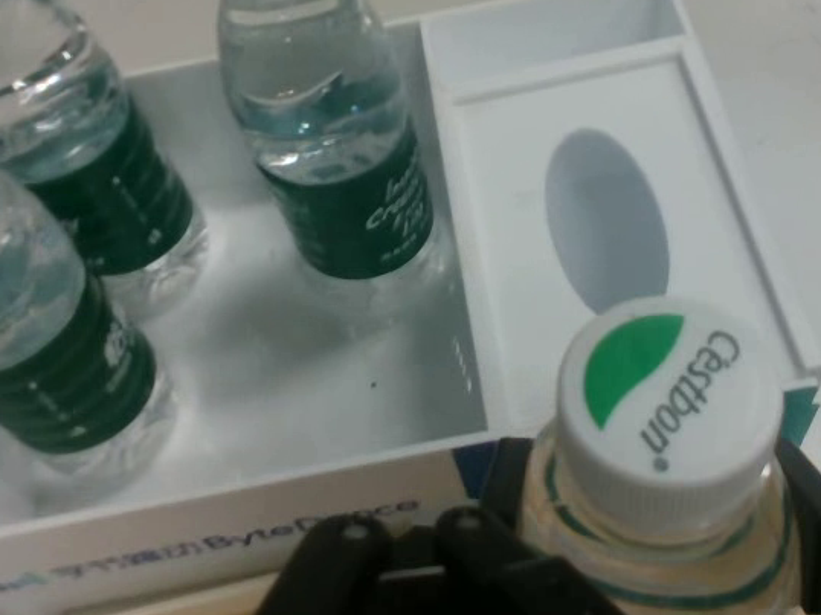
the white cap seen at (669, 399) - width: 3.3 cm
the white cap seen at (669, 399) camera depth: 13.9 cm
